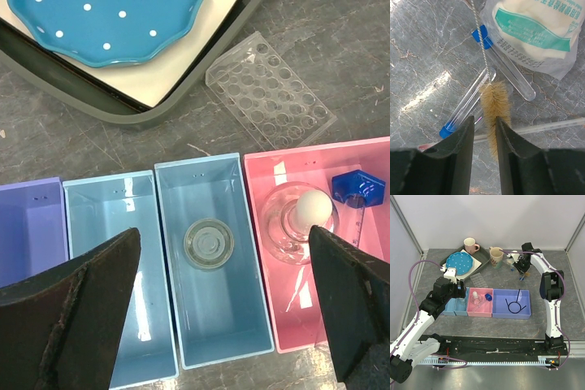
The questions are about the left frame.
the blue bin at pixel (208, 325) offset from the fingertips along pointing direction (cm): 2.2
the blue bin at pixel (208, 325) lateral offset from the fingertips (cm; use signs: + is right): -1.8
